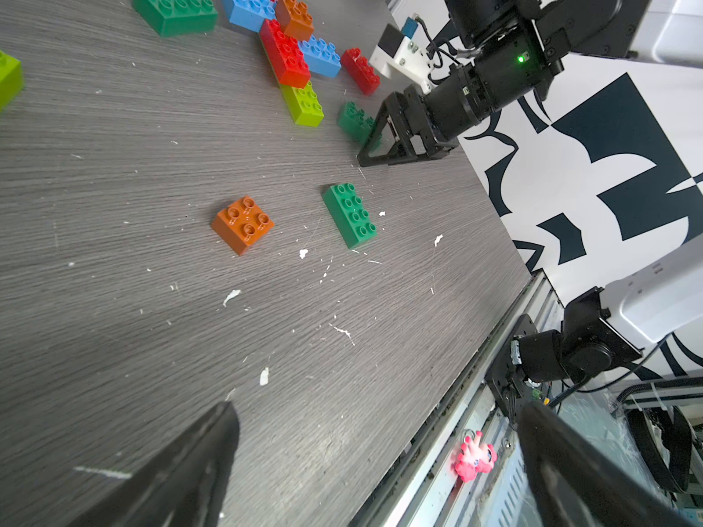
Which one is more distant from the lens: the spot at pixel (471, 491) or the spot at pixel (459, 236)?
=> Farther: the spot at pixel (459, 236)
Estimate depth: the spot at pixel (649, 125).
=> Roughly 492 mm from the viewpoint.
By how much does the camera's distance to the spot at pixel (420, 212) exceed its distance to the spot at pixel (467, 25)?
=> 177 mm.
What's the depth of the spot at pixel (478, 304) in this frame?
=> Approximately 447 mm.
The spot at pixel (459, 236) from the spot at pixel (471, 491), distance?
=> My estimate is 333 mm.
